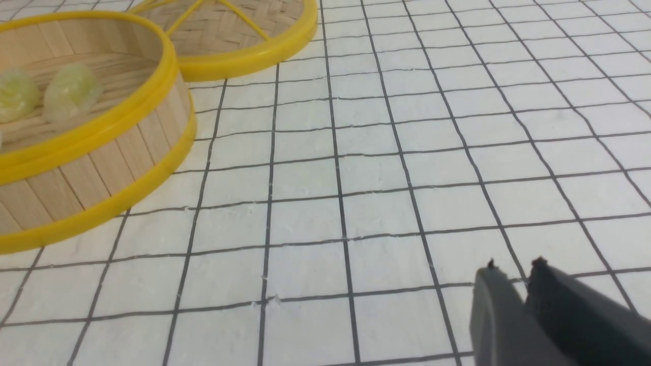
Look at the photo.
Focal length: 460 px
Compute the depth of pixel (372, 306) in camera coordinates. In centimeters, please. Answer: 24.8 centimeters.
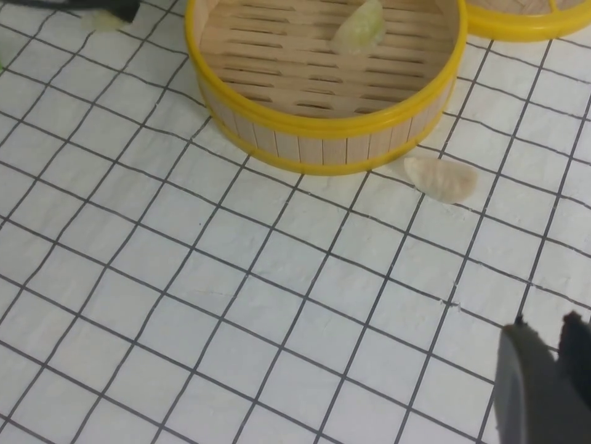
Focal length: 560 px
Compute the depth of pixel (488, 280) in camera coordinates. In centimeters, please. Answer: 40.6 centimeters.
